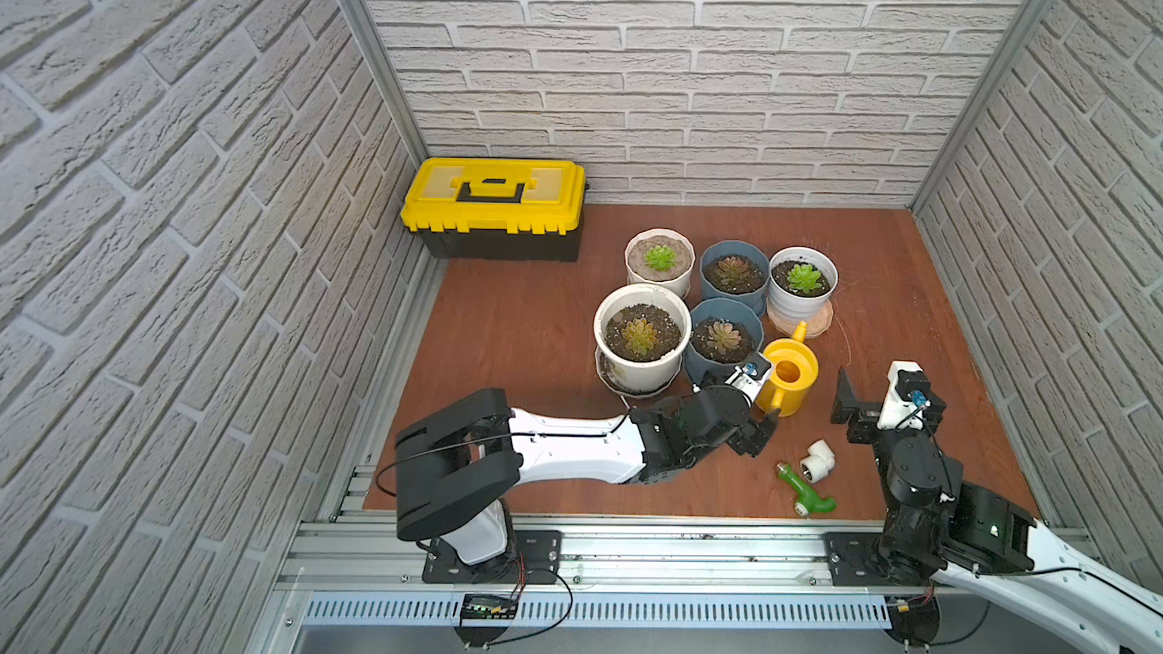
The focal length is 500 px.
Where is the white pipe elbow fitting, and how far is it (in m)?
(820, 458), 0.827 m
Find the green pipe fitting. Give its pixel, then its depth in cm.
(808, 503), 78.6 cm
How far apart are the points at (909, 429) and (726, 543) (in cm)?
35.0
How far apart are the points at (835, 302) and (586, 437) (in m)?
0.712
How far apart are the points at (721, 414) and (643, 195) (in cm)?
73.7
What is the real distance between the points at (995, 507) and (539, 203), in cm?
85.3
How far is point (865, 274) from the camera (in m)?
1.111
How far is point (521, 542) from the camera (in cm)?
76.4
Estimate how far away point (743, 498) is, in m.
0.817
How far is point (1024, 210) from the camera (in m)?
0.908
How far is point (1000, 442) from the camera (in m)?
0.875
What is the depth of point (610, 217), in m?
1.221
